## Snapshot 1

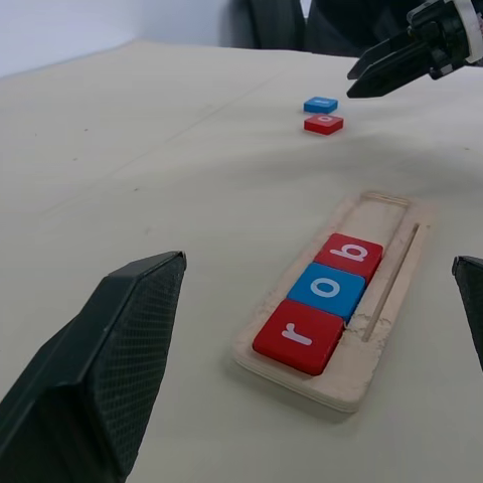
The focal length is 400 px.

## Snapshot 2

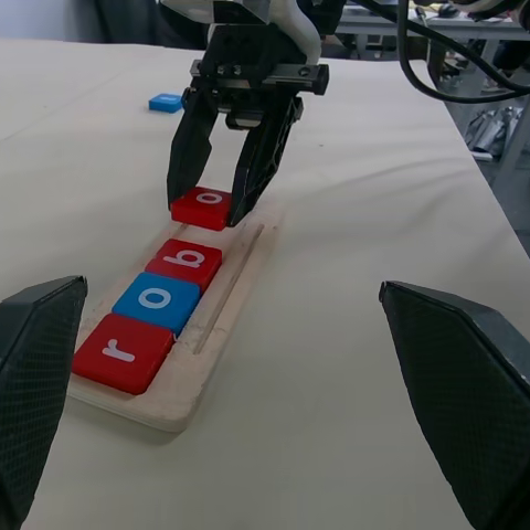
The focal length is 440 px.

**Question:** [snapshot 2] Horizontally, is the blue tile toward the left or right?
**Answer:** left

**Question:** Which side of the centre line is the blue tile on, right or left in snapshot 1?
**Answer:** right

